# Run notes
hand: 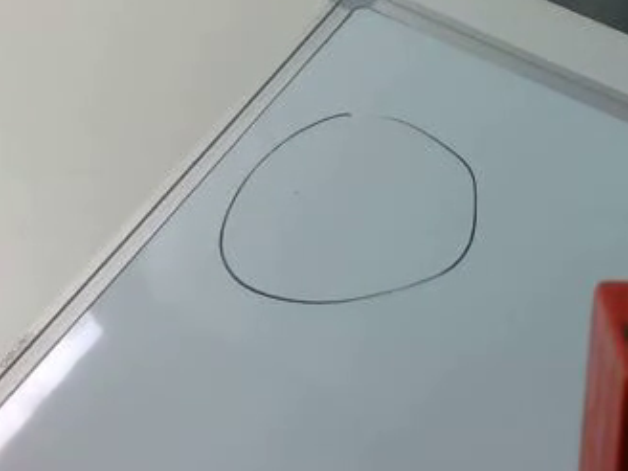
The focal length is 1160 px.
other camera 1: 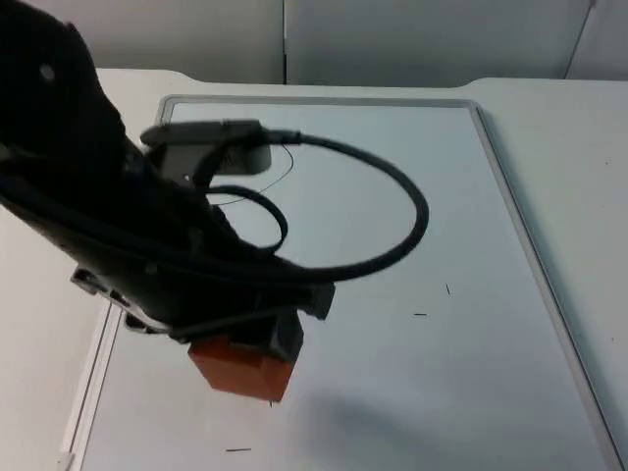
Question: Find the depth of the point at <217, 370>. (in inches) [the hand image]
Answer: 22.2

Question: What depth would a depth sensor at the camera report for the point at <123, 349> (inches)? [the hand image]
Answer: 22.7

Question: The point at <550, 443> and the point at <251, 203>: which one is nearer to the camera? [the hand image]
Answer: point at <550, 443>

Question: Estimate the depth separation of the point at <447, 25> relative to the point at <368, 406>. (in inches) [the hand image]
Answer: 5.7

